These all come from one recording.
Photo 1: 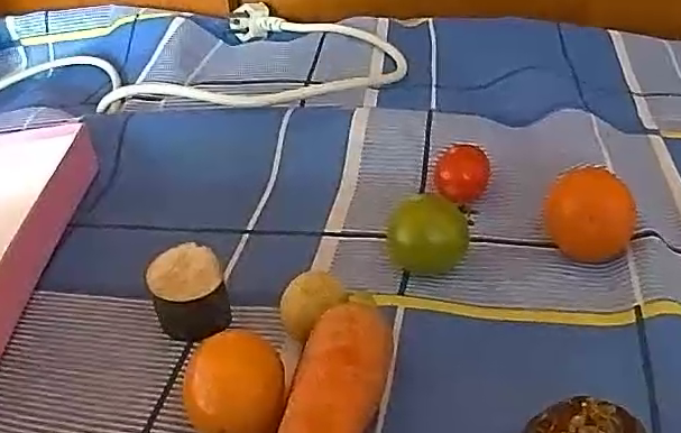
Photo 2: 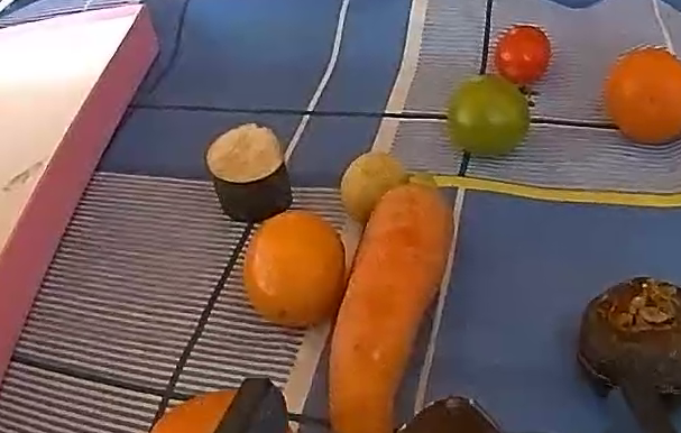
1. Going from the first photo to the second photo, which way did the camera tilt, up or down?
down
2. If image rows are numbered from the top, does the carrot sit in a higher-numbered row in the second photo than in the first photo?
no
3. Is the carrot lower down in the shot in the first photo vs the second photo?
yes
